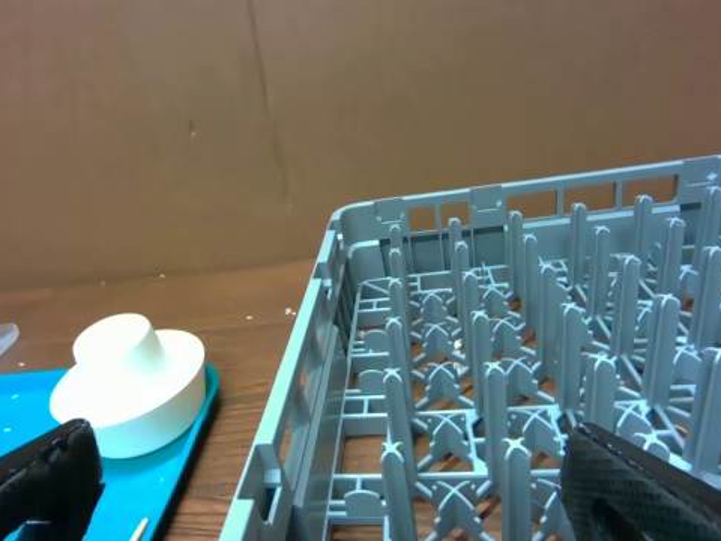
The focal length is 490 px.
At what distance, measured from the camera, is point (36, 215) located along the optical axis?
2.196 ft

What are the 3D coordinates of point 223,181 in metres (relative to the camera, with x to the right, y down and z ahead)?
(-0.178, -0.116, 0.620)

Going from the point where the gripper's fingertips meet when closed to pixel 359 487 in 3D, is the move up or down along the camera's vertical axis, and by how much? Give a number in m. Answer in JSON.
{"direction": "down", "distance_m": 0.097}

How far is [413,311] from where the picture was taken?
0.484 m

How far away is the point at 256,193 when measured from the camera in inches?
24.55

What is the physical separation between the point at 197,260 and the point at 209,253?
0.91 inches

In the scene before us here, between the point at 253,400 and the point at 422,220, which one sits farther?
the point at 422,220

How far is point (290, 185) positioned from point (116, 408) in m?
0.364

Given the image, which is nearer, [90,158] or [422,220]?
[422,220]

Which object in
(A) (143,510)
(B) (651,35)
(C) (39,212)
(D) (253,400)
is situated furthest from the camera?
(C) (39,212)

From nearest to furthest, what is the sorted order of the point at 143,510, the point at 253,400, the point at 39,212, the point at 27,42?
the point at 143,510, the point at 253,400, the point at 27,42, the point at 39,212

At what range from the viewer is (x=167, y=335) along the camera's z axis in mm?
404

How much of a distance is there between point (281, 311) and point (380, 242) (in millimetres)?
135

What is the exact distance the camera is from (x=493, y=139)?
572mm

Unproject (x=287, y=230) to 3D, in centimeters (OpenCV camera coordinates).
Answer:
(-9.8, -5.3, 64.3)

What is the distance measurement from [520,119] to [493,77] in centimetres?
5.7

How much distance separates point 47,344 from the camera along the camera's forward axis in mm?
548

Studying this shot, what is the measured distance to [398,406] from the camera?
11.04 inches

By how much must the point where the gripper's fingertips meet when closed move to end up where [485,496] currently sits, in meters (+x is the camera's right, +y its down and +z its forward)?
(0.074, 0.089, 0.175)

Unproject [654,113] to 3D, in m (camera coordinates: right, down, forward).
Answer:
(0.319, -0.171, 0.547)

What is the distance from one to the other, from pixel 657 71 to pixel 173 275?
0.637 metres

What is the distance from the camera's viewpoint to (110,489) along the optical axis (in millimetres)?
335

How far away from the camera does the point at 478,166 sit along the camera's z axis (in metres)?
0.587

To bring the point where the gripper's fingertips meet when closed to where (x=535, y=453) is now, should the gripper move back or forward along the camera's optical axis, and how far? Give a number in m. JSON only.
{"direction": "forward", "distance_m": 0.208}

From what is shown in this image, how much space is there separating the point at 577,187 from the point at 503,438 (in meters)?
0.300

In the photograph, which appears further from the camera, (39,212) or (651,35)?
(39,212)

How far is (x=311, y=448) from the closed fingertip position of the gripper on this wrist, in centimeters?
19.0
